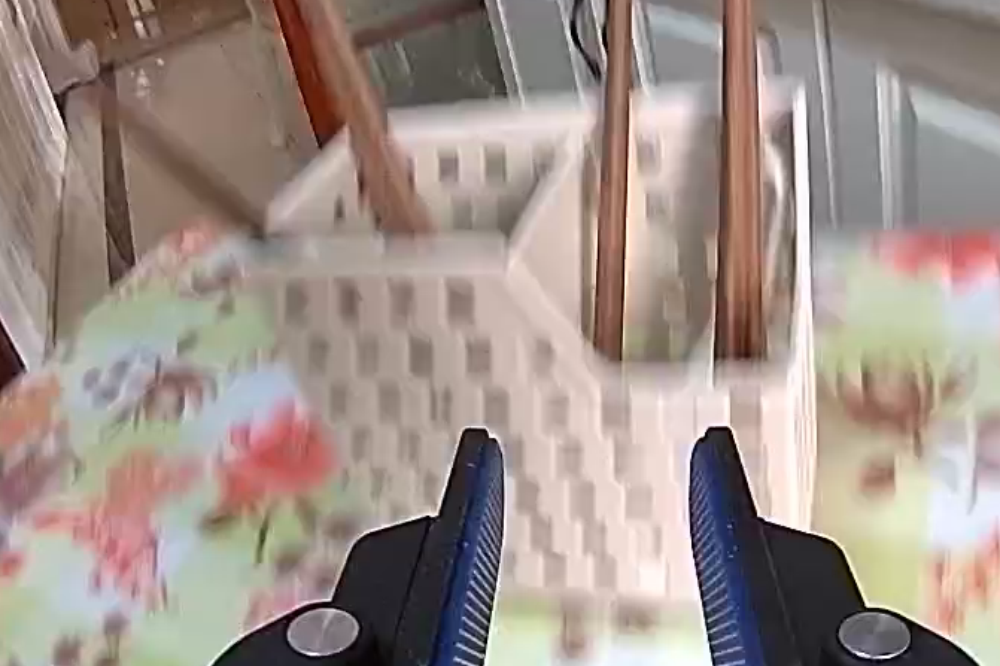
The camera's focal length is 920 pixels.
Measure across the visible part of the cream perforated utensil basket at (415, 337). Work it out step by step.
Real span ≈ 15.7 cm
Opposite edges: (522, 104), (544, 592)
Span in pixels = √((544 - 522)² + (592 - 104)²) = 488 px
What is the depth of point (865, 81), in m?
0.708
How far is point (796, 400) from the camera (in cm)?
22.4
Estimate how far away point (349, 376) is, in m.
0.252
